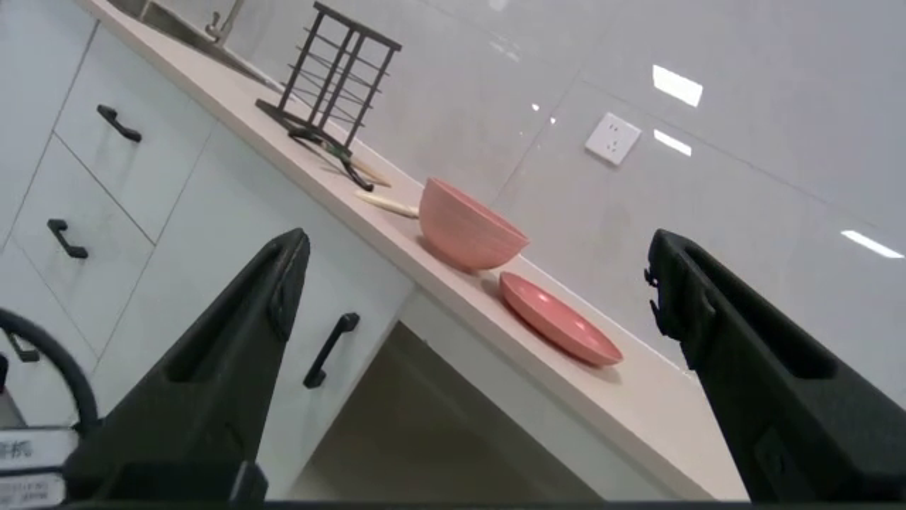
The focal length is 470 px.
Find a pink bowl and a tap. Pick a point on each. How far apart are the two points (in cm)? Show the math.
Pink bowl: pixel (467, 233), depth ≈ 50.1 cm
Tap: pixel (218, 34), depth ≈ 140.2 cm
Difference across the image ≈ 96.5 cm
Depth difference = 140.2 − 50.1 = 90.1 cm
Total distance = √(difference across the image² + depth difference²) = √(96.5² + 90.1²) = 132.0 cm
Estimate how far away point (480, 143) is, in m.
1.110
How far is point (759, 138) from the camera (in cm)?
84.7
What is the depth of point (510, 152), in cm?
107.5
